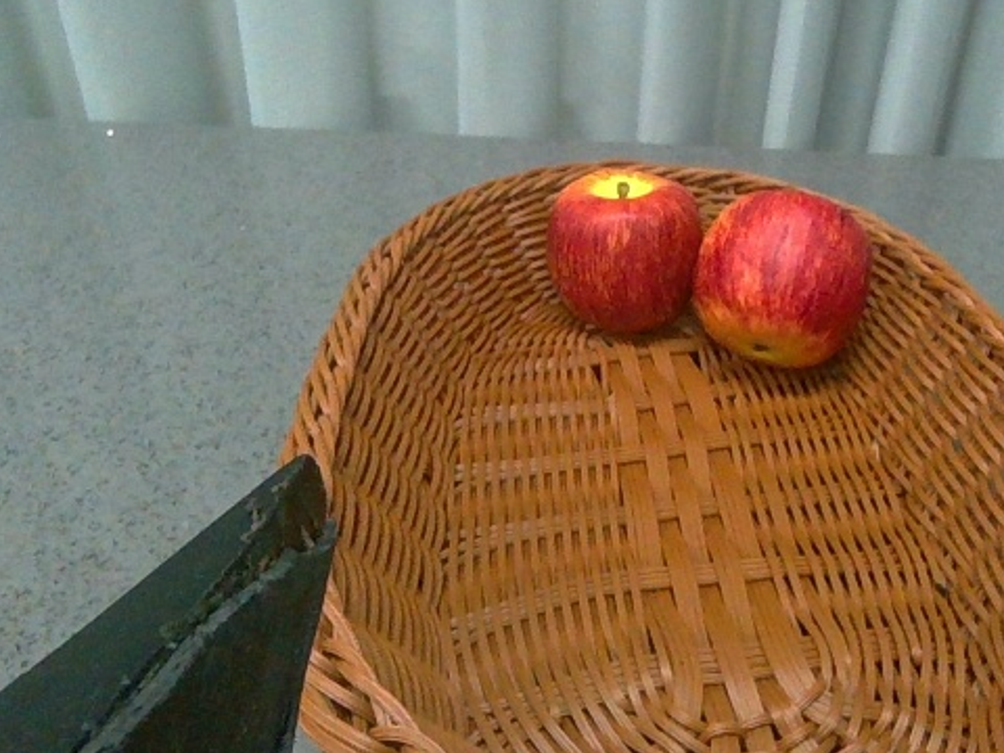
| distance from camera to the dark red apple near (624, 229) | 33.5 centimetres. |
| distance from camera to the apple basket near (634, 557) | 26.7 centimetres. |
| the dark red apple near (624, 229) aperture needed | 6.2 centimetres. |
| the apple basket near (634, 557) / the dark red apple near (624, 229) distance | 12.9 centimetres. |
